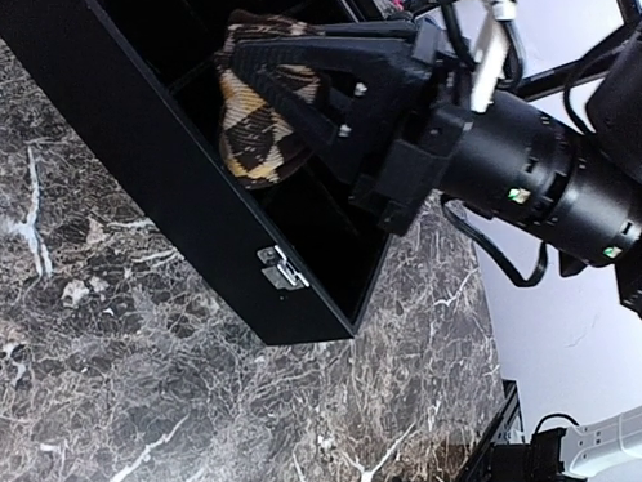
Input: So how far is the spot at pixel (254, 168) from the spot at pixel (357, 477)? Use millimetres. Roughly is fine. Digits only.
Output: 283
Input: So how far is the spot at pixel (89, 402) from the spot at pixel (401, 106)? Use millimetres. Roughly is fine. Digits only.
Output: 207
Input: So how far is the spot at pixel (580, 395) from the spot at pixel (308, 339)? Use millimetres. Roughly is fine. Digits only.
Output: 654
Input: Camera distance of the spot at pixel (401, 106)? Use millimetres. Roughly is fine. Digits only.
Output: 165
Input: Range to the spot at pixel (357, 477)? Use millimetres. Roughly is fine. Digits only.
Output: 347
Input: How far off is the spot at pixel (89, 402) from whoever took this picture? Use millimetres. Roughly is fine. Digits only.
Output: 199
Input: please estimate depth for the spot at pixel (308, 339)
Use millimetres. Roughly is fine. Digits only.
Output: 279
